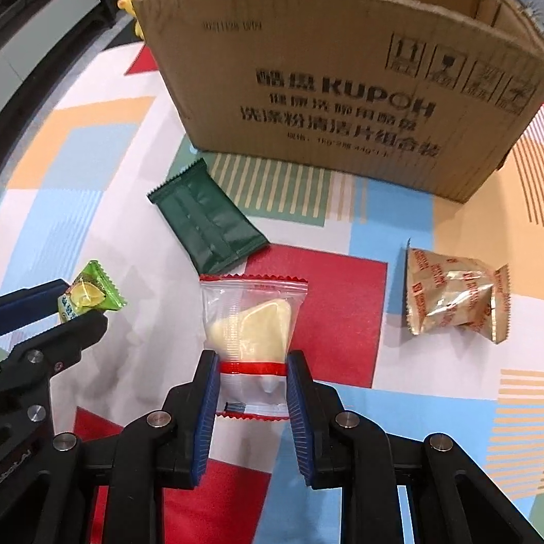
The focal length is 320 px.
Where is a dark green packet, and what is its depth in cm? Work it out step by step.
Position in the image: (214, 232)
Endpoints: (178, 238), (231, 202)
Size in pixels = sqrt((231 - 178)^2 + (238 - 202)^2) = 64 px
Actual size ≈ 4.7 cm
Distance from the camera = focal length * actual size / size in pixels = 320 * 4.7 / 64 = 23.5 cm
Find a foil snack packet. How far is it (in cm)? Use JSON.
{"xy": [446, 289], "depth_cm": 16.5}
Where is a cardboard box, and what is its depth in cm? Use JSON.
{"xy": [340, 55], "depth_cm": 12.9}
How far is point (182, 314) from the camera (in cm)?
21.5
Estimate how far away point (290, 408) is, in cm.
10.3
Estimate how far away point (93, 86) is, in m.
0.331
